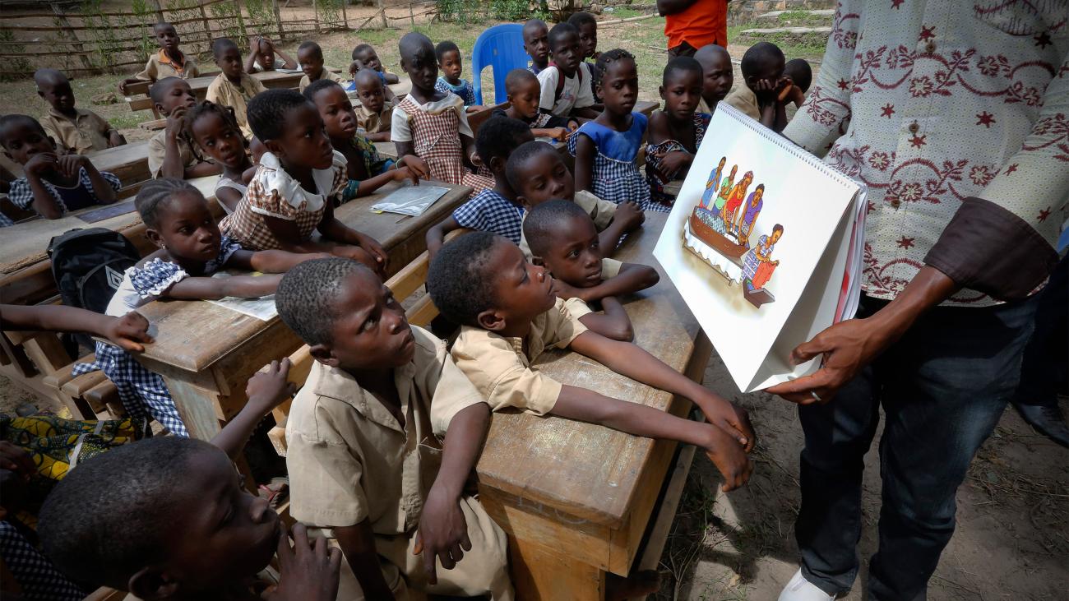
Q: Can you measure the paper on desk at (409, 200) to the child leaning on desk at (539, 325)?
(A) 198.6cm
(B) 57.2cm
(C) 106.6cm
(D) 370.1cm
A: C
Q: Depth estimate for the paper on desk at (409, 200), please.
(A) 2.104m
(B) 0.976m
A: A
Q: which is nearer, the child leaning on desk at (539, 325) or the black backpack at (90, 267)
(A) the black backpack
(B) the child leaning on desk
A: B
